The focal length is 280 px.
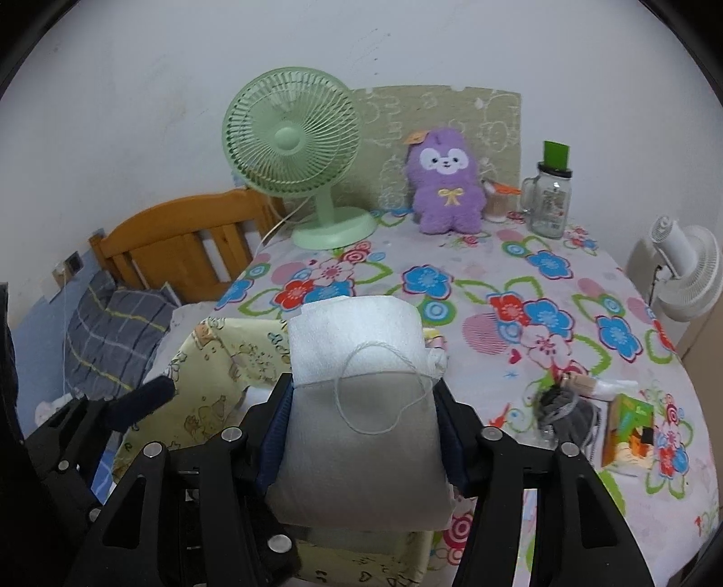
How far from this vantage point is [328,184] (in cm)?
41.2

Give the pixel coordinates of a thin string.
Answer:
[384,389]

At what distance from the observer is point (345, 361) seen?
96 mm

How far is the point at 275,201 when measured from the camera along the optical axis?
23.92 inches

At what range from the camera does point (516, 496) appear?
1.83 inches

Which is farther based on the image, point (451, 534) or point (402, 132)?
point (402, 132)

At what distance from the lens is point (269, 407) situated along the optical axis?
89 millimetres

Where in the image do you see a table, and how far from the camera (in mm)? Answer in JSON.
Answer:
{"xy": [565, 289], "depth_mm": 324}

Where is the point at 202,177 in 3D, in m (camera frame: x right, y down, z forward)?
(-0.420, -0.355, 0.601)

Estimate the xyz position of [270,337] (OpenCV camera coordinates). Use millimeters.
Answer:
(-68, 21, 204)

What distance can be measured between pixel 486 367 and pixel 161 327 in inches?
33.56

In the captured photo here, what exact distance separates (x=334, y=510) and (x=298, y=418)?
0.037m

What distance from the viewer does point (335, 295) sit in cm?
38.3

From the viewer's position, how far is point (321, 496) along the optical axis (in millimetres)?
80

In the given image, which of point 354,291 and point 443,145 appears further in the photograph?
point 443,145

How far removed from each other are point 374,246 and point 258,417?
16.83 inches

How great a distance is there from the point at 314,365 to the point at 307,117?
1.195 feet

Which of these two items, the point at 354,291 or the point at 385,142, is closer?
the point at 354,291

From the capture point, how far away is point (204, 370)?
0.684 ft
